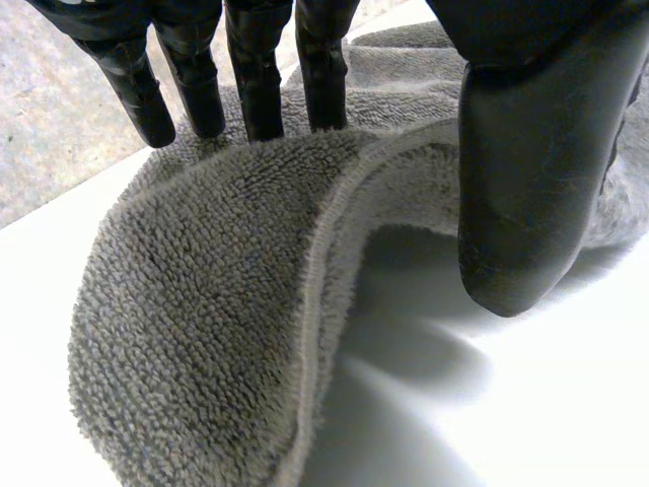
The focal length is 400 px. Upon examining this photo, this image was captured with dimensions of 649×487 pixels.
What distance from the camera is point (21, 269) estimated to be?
0.437 m

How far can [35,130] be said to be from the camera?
22.76 inches

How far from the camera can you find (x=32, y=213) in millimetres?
583

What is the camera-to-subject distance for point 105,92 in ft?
2.024

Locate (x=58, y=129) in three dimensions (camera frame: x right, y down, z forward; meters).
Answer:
(-0.402, -0.177, 0.593)

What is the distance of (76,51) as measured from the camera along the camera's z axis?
22.92 inches

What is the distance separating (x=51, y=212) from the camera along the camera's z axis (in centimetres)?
56.0

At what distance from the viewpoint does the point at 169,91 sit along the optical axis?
2.198 feet

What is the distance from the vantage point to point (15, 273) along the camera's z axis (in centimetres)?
43.2

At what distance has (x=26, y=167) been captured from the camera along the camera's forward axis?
1.913ft

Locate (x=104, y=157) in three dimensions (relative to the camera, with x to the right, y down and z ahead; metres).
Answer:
(-0.357, -0.144, 0.640)

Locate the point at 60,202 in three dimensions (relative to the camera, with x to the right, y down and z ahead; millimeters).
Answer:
(-393, -66, 585)
